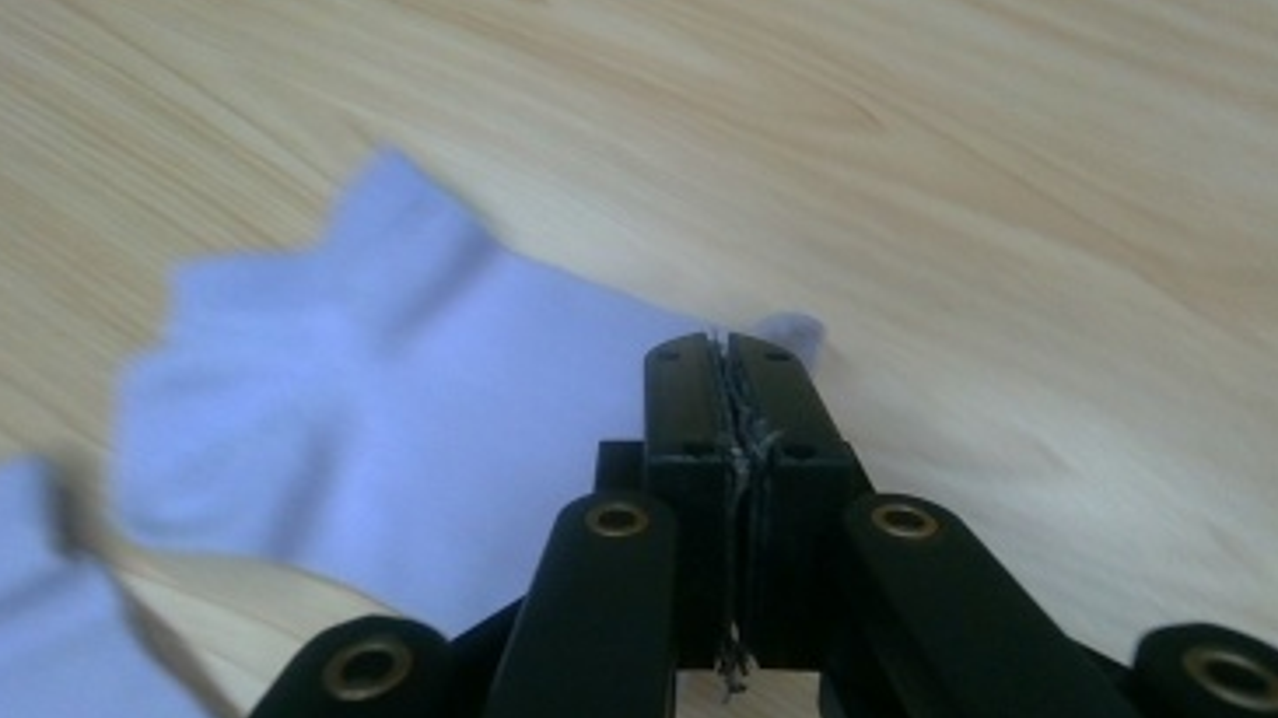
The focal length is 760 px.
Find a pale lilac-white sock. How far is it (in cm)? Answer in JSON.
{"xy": [376, 401], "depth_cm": 17.1}
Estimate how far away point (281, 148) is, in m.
0.20
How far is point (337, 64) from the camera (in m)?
0.21
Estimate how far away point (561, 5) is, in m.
0.21
